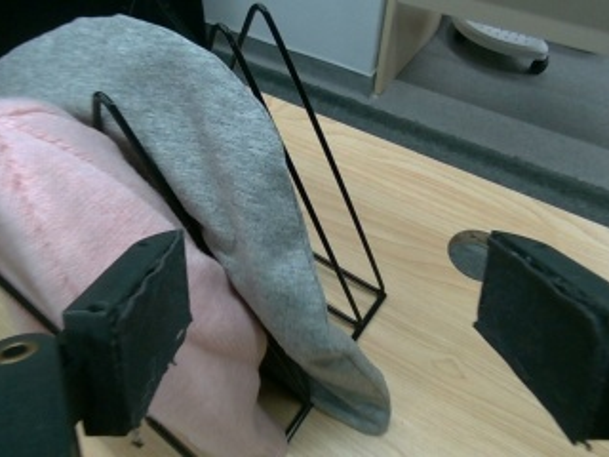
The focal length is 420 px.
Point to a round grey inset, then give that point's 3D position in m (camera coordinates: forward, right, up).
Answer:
[469, 254], at (0.322, 0.128, -0.020)

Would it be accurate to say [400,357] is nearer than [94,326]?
No

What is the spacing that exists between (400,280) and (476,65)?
1.560m

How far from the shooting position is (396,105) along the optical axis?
1.432 m

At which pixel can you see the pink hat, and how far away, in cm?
(18,208), 10.7 cm

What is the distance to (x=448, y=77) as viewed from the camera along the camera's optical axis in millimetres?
1541

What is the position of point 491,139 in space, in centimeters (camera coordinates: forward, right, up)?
(132.0, 59.6, 28.2)

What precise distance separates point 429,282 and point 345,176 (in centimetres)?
12.4

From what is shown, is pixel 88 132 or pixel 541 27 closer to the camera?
pixel 88 132

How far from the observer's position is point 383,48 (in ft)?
4.391

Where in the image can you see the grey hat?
[219, 179]

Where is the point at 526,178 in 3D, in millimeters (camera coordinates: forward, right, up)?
(1212, 647, 147)

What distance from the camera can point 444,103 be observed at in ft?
4.725

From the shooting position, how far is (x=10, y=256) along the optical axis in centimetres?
11.4

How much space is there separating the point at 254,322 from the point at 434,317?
6.30 inches

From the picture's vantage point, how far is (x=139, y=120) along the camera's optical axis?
0.497ft

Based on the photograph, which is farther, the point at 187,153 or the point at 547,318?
the point at 187,153

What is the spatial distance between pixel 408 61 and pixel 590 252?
1.438 metres

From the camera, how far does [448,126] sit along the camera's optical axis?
4.465 ft

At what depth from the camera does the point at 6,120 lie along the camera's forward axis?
0.117 meters
